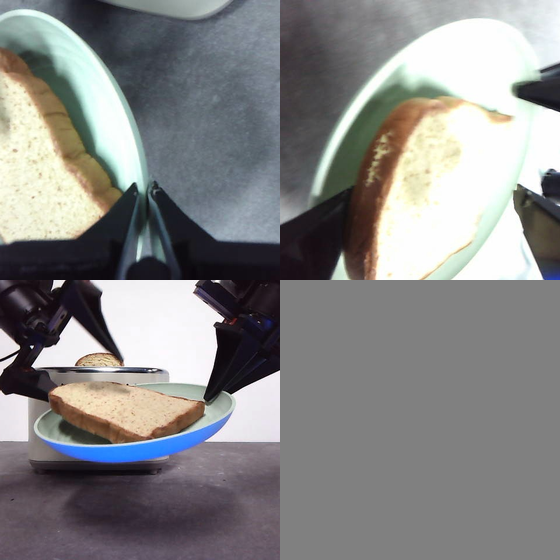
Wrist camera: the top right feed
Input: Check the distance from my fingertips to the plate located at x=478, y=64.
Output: 9 cm
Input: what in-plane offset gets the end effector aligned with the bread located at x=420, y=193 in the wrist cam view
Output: left by 1 cm / up by 1 cm
